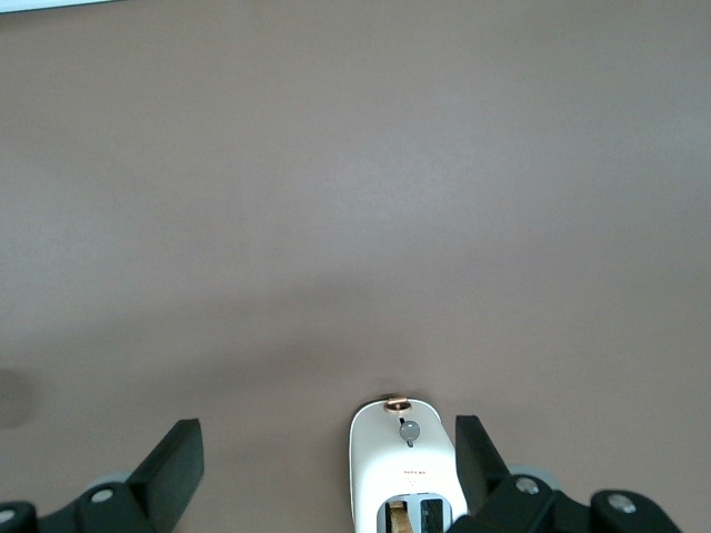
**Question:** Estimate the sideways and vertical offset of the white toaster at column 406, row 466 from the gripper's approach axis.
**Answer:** 68 millimeters right; 201 millimeters down.

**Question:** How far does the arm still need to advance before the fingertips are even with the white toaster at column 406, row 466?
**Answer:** Around 298 millimeters.

